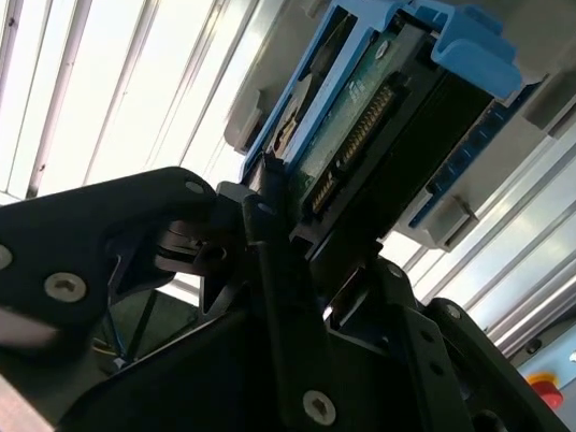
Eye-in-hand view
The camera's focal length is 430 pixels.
(1) How far from the camera would you say the spot at <94, 315> is?
1) 13.4 centimeters
2) 27.7 centimeters
3) 3.2 centimeters
4) 6.5 centimeters
Solution: 4
(2) closest to cam between the spot at <320, 147> and the spot at <20, 313>?
1) the spot at <20, 313>
2) the spot at <320, 147>
Solution: 1
(3) From where this photo was taken, how far away is the spot at <62, 204>?
1) 17.1 centimeters
2) 8.3 centimeters
3) 35.5 centimeters
Solution: 2
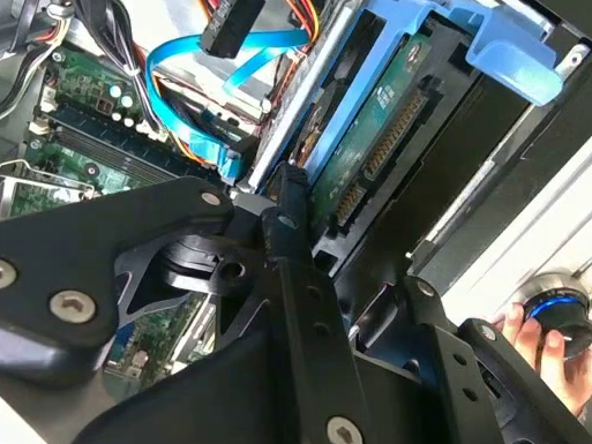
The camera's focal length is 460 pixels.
(4) How far from the camera would you say the spot at <12, 226> is?
1) 7.4 centimeters
2) 16.1 centimeters
Solution: 1
(5) closest to cam between the spot at <202, 168> and the spot at <143, 209>?
1) the spot at <202, 168>
2) the spot at <143, 209>
Solution: 2
(6) From where this photo was taken, how far away is the spot at <151, 232>?
1) 13.4 centimeters
2) 8.9 centimeters
3) 20.0 centimeters
4) 29.9 centimeters
Solution: 2
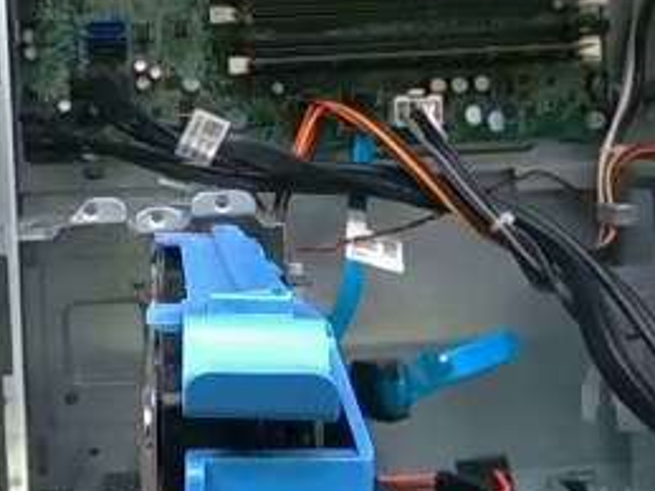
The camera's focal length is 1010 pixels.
(7) How far from the camera would you say the spot at <638, 8> is?
1) 42.7 centimeters
2) 86.6 centimeters
Solution: 1
(8) From where this photo was taken, how far away is the spot at <494, 31>?
1) 86.3 centimeters
2) 180.6 centimeters
3) 19.7 centimeters
4) 41.3 centimeters
Solution: 4
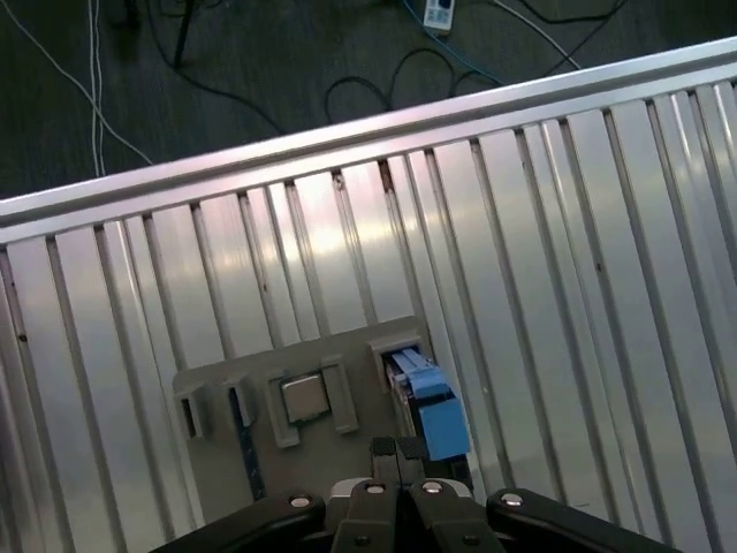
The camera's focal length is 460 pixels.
(9) How far from the camera would you say the spot at <667, 136> is?
1) 39.4 centimeters
2) 22.0 centimeters
3) 70.6 centimeters
4) 12.3 centimeters
Solution: 1
(10) From where this photo was taken, how far away is the spot at <501, 413>?
1) 65.6 centimeters
2) 38.0 centimeters
Solution: 2
